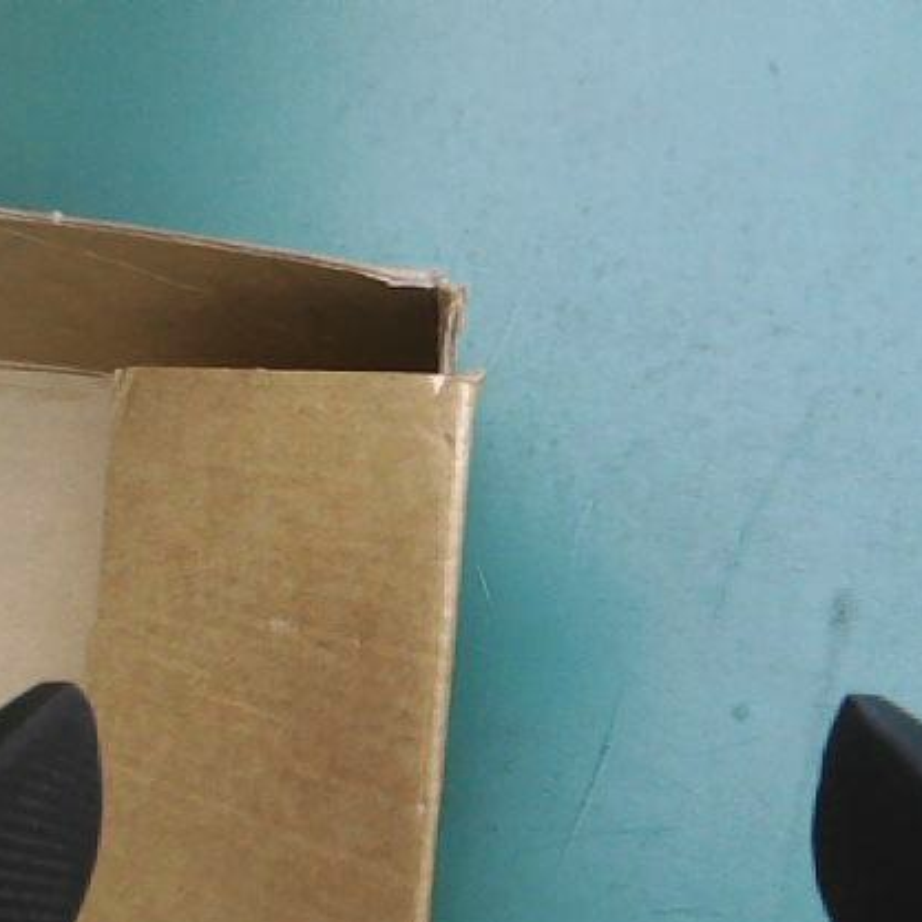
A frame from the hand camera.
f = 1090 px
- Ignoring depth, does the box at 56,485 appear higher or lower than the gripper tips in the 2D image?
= Higher
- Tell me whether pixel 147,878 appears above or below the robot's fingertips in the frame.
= Below
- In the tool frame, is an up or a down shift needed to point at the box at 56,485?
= Down
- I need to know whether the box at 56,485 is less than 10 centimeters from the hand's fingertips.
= No
